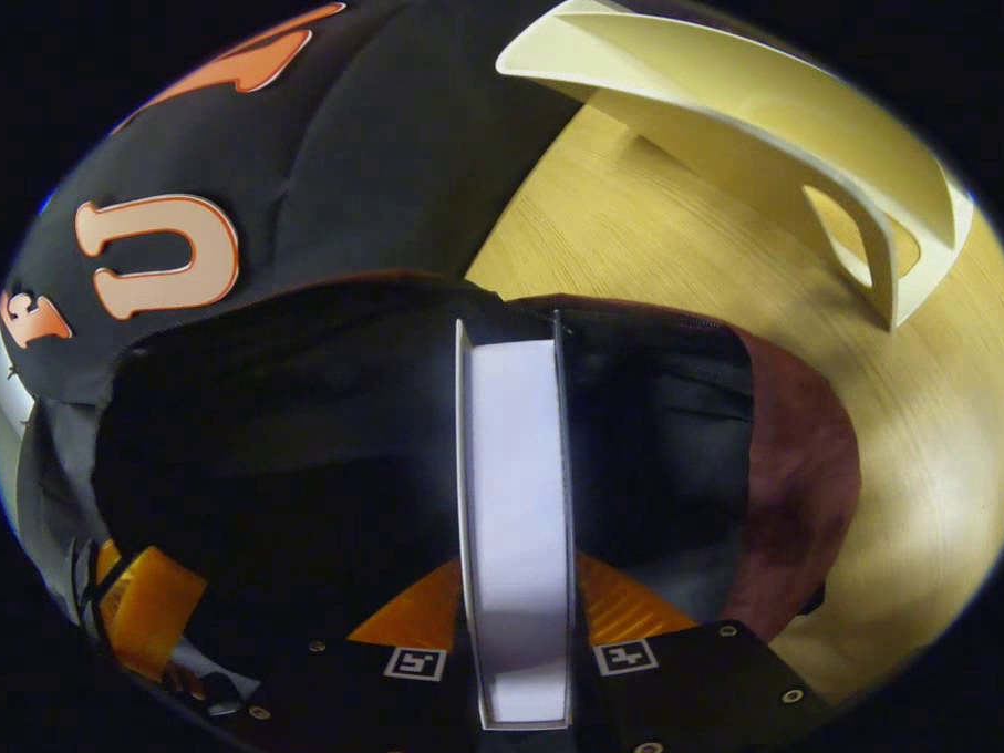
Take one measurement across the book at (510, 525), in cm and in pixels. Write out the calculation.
True size ~ 3.7 cm
Endpoints: (460, 527), (573, 523)
Size in the image = sqrt((573 - 460)**2 + (527 - 523)**2) = 113 px
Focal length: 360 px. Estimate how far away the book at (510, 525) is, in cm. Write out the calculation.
Distance = focal length * true size / size in the image = 360 * 3.7 / 113 = 11.8 cm
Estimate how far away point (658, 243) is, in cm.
24.8
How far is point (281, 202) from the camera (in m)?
0.30
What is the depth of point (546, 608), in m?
0.10
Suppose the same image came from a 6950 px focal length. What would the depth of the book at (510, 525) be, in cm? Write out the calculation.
Distance = focal length * true size / size in the image = 6950 * 3.7 / 113 = 227.6 cm
